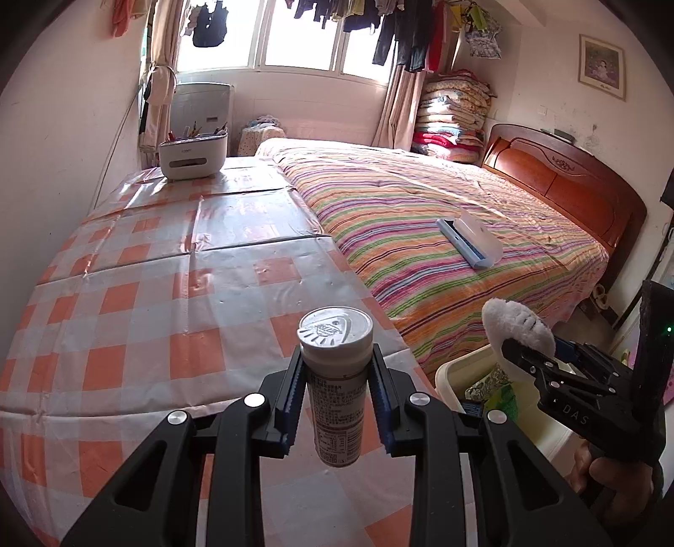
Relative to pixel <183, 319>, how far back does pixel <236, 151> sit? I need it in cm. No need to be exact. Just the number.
176
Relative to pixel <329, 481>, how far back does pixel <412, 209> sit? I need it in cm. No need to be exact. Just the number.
43
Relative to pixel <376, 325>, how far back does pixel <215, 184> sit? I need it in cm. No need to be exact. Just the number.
29
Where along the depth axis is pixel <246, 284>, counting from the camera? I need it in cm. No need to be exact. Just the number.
31
